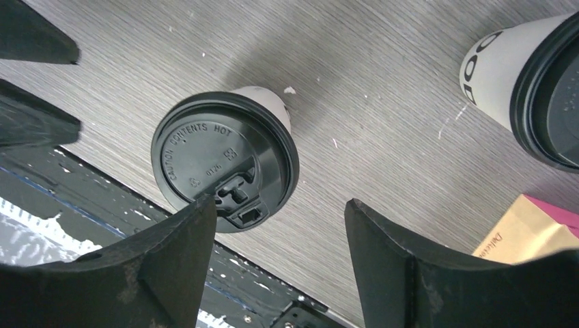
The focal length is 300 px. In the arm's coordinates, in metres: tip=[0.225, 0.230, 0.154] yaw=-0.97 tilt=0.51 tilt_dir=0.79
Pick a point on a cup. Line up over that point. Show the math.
Cup: at (519, 67)
Spot straight below the gripper: (284, 185)
Gap right in the picture ~ 0.125 m
Gap up in the picture ~ 0.064 m
Picture right, in the arm's axes = (cos(yaw), sin(yaw)) = (cos(-0.97), sin(-0.97)) = (0.565, -0.825)
Picture up, in the arm's axes = (-sin(yaw), cos(yaw)) = (0.825, 0.565)
Move = gap right * picture right + gap up * picture up = 0.125 * (0.565, -0.825) + 0.064 * (0.825, 0.565) = (0.123, -0.067) m
Target = tip + move = (0.225, 0.230) + (0.123, -0.067) = (0.348, 0.163) m
Length of the move = sqrt(0.123**2 + (-0.067)**2) = 0.140 m
Lined up before moving (within 0.02 m)? 0.140 >= 0.02, so no
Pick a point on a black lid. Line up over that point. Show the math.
Black lid: at (224, 152)
Spot straight below the gripper: (284, 185)
Gap right in the picture ~ -0.033 m
Gap up in the picture ~ 0.019 m
Picture right, in the arm's axes = (cos(yaw), sin(yaw)) = (cos(-0.97), sin(-0.97)) = (0.565, -0.825)
Picture up, in the arm's axes = (-sin(yaw), cos(yaw)) = (0.825, 0.565)
Move = gap right * picture right + gap up * picture up = -0.033 * (0.565, -0.825) + 0.019 * (0.825, 0.565) = (-0.003, 0.038) m
Target = tip + move = (0.225, 0.230) + (-0.003, 0.038) = (0.222, 0.268) m
Length of the move = sqrt((-0.003)**2 + 0.038**2) = 0.038 m
Lined up before moving (within 0.02 m)? 0.038 >= 0.02, so no
